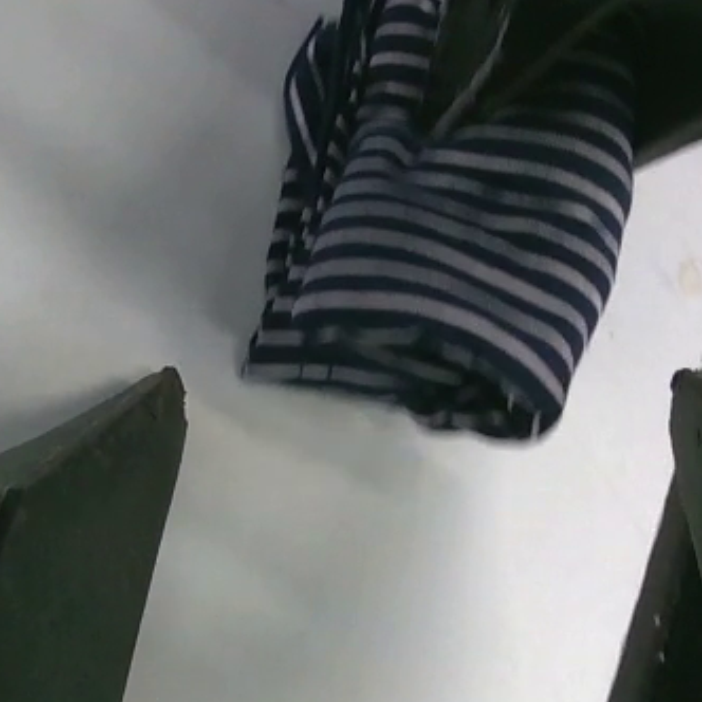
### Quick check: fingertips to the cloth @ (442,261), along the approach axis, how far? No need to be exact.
0.02 m.

